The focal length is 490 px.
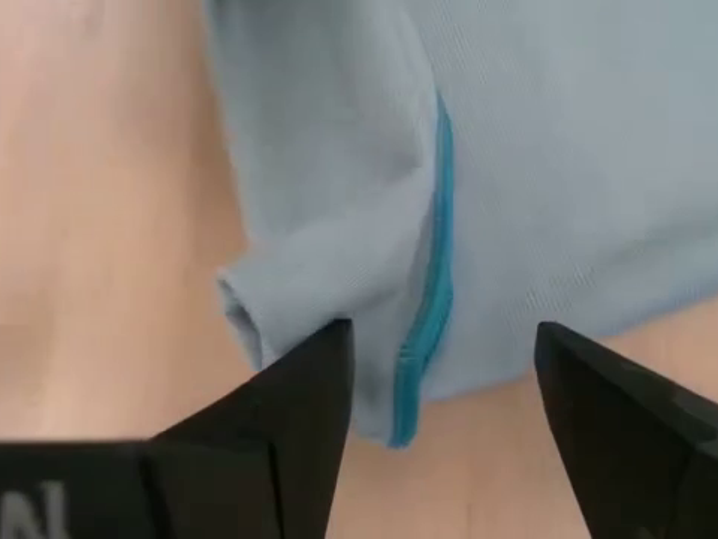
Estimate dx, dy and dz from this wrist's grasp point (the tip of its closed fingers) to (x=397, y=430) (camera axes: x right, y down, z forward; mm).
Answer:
(-11, 26, 28)

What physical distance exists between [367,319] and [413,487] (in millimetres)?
50

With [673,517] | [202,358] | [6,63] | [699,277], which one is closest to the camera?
[673,517]

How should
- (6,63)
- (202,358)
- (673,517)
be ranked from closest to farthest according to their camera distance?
(673,517) < (202,358) < (6,63)

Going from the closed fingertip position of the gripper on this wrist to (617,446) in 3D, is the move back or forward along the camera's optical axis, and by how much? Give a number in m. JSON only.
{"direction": "back", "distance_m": 0.035}

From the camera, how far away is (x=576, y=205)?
14.0 cm

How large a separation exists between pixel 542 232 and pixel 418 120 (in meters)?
0.050

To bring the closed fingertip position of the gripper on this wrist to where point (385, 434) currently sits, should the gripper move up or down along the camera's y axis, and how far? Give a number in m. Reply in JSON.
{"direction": "down", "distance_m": 0.028}

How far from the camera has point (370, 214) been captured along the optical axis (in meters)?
0.141

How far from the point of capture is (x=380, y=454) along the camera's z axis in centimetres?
14.0

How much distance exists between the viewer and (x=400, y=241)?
13.8 cm

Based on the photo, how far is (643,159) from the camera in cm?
13.8

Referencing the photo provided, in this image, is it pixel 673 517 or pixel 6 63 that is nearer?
pixel 673 517

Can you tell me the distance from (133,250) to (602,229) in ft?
0.500

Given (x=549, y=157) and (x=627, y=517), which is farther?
(x=549, y=157)

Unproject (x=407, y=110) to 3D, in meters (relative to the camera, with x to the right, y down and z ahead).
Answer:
(0.015, -0.048, 0.145)

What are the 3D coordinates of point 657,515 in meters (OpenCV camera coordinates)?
(0.041, 0.034, 0.062)

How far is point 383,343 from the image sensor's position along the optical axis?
0.136 metres

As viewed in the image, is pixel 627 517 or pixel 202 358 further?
pixel 202 358

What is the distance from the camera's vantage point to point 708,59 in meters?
0.138

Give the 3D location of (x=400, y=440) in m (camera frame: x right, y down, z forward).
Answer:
(0.012, 0.048, 0.136)

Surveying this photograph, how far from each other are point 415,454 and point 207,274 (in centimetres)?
8.7

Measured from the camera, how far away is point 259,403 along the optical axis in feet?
0.228

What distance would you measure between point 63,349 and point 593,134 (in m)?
0.186

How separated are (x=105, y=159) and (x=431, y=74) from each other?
0.120 metres

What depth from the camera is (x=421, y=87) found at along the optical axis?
0.147 m

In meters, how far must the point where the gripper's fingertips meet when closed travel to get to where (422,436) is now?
0.042
